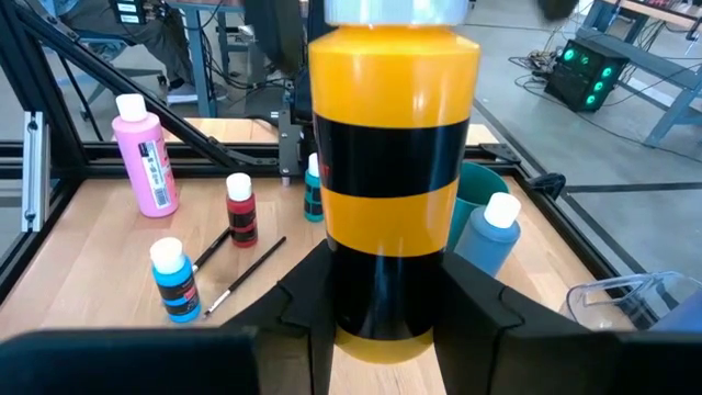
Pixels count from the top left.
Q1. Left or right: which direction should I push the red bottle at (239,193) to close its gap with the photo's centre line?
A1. Right

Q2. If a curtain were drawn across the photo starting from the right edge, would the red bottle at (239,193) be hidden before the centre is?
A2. No

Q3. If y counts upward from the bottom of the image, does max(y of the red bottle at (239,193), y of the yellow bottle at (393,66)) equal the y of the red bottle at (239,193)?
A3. No

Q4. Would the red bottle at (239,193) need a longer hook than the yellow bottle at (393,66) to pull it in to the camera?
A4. Yes

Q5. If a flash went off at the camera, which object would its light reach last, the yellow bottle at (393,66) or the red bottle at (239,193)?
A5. The red bottle

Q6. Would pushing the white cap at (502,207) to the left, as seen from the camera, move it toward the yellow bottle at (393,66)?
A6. Yes

